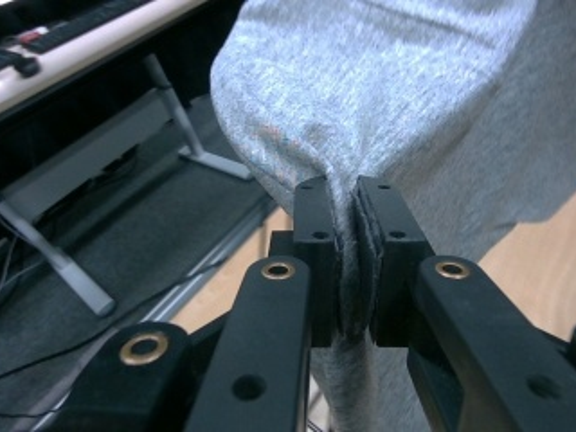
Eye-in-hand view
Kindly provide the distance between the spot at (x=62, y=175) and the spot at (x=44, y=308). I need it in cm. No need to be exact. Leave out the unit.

50

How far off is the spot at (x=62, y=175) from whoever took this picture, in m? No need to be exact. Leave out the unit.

1.55

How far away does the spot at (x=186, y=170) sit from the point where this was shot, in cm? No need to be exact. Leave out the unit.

196

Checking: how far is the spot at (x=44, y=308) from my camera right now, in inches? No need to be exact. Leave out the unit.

60

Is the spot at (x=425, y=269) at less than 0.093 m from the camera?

Yep.

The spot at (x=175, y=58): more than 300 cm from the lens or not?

Nope.

